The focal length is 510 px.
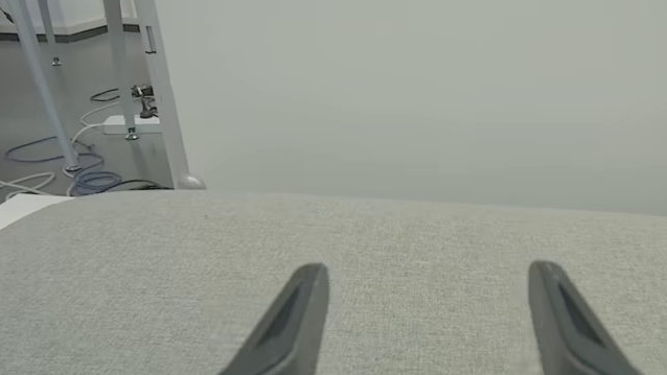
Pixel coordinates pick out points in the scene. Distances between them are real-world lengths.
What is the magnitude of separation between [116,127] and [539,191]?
4.924 feet

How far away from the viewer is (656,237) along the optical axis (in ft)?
1.28

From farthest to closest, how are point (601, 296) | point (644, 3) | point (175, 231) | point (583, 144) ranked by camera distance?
point (583, 144)
point (644, 3)
point (175, 231)
point (601, 296)

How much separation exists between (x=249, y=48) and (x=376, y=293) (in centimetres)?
46.4

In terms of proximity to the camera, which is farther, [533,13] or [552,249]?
[533,13]

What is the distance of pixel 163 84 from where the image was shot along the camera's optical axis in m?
0.76

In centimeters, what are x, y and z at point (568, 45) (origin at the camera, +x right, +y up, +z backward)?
(27.8, 17.0, -58.8)

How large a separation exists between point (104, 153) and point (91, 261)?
1362mm

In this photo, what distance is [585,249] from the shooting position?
369 mm

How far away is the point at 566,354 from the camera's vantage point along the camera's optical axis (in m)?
0.08

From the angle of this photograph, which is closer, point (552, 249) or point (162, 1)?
point (552, 249)

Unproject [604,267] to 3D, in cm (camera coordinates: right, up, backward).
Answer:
(19.8, -5.7, -34.3)

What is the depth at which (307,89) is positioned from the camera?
0.70m

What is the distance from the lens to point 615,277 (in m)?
0.33

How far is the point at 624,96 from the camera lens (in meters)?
0.59

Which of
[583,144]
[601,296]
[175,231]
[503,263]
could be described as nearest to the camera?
[601,296]

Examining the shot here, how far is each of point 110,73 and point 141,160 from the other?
1165mm

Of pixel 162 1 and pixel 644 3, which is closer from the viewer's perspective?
pixel 644 3

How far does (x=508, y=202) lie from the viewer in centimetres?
69.7

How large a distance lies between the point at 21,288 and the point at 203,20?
1.431 ft

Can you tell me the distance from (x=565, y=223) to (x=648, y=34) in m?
0.30

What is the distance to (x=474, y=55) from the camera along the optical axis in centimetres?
62.4

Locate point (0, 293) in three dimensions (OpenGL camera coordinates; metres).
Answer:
(-0.224, -0.073, -0.369)
